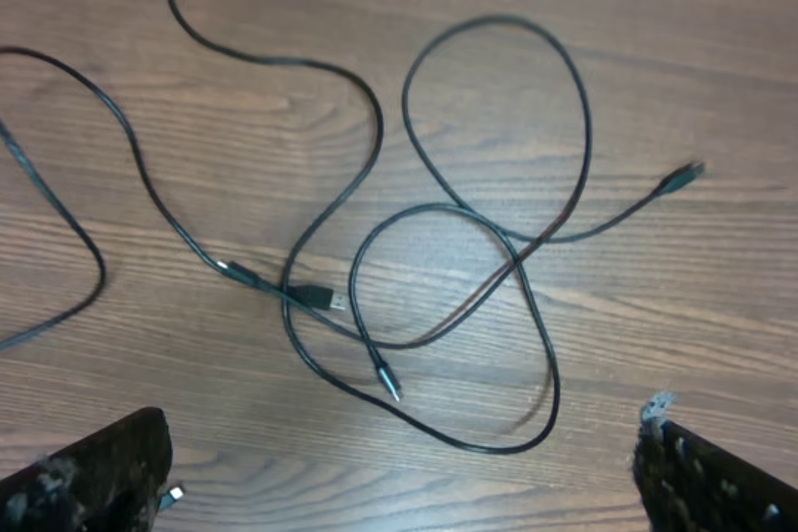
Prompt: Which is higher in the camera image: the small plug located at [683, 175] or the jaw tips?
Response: the small plug located at [683, 175]

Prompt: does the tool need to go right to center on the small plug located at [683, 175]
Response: yep

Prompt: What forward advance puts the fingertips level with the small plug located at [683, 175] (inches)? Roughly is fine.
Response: 13 inches

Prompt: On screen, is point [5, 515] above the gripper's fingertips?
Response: nope

